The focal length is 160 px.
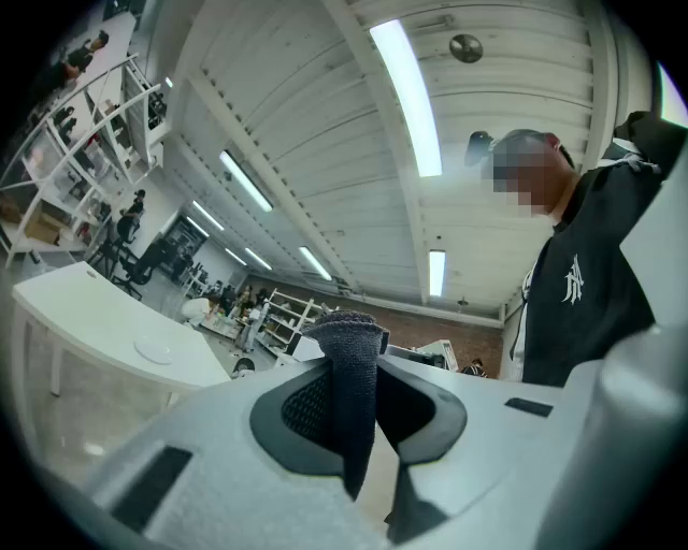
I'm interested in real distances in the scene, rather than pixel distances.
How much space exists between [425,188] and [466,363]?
378.1 cm

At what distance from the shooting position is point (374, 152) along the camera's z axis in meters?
1.62

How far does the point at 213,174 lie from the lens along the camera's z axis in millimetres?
2948

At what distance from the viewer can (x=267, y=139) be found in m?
1.86

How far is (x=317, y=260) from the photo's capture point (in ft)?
13.04

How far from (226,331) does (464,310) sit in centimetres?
621.4

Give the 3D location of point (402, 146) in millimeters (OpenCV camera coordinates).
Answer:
(517, -1273, 1326)

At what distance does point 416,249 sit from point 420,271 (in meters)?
0.62

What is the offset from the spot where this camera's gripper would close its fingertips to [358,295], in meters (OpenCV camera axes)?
(0.248, 0.584, 4.826)

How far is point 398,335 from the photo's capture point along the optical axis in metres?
4.11

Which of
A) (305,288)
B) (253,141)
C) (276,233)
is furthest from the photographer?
(305,288)

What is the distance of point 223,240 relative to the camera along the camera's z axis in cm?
537.0

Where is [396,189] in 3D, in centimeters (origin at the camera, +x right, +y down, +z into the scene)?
(60.1, -112.4, 195.4)

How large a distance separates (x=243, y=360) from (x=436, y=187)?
3604mm

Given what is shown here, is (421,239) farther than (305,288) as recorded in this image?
No

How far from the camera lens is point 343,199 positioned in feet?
8.11

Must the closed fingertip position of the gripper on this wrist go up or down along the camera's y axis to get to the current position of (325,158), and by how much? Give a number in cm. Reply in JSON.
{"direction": "up", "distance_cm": 164.1}

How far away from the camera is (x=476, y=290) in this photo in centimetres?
294.8

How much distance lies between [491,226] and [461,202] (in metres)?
0.55

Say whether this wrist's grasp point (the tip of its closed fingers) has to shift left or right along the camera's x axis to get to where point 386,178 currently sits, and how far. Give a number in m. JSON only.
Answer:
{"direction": "right", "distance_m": 0.454}

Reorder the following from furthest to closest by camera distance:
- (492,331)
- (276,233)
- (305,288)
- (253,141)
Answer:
(305,288) → (276,233) → (492,331) → (253,141)

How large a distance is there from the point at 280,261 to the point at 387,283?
4.05 m

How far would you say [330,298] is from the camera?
18.668 ft

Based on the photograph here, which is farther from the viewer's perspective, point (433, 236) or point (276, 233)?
point (276, 233)

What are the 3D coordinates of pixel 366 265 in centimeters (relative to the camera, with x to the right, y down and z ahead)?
(39.4, -23.1, 401.7)

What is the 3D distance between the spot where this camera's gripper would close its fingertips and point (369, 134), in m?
2.10

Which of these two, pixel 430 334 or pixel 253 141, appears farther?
pixel 430 334
